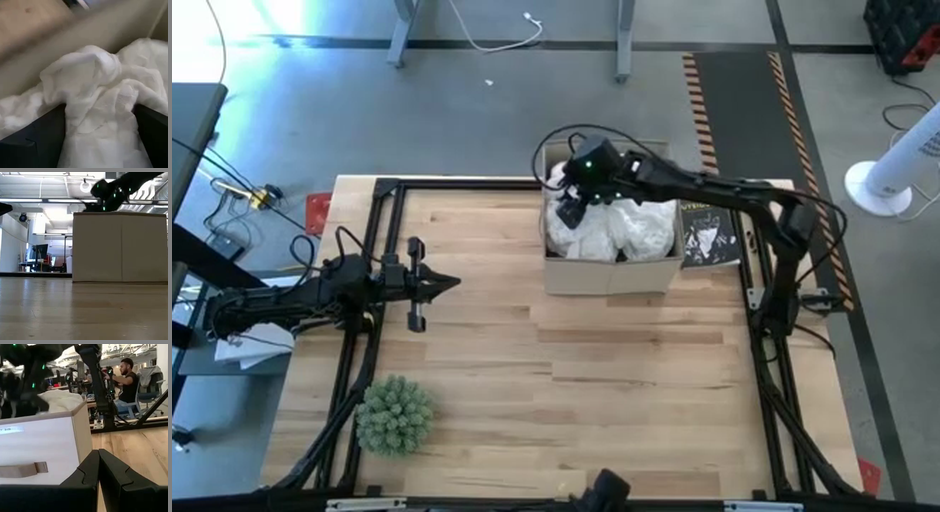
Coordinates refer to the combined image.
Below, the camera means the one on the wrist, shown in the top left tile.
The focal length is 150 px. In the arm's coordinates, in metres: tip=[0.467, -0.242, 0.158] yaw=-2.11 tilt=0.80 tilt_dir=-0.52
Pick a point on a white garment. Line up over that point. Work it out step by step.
White garment: at (94, 70)
Going straight down, the gripper lands at: (99, 110)
Gap right in the image ≈ -0.005 m
Gap up in the image ≈ 0.019 m
Image right, in the arm's axes = (cos(yaw), sin(yaw)) = (cos(-2.11), sin(-2.11)) = (-0.513, -0.858)
Image up, in the arm's axes = (-sin(yaw), cos(yaw)) = (0.858, -0.513)
Move = gap right * image right + gap up * image up = -0.005 * (-0.513, -0.858) + 0.019 * (0.858, -0.513) = (0.019, -0.005) m
Goal = tip + move = (0.467, -0.242) + (0.019, -0.005) = (0.486, -0.247) m
Distance to move = sqrt(0.019^2 + (-0.005)^2) = 0.01965 m
Lined up already (within 0.02 m)? 0.01965 < 0.02, so yes
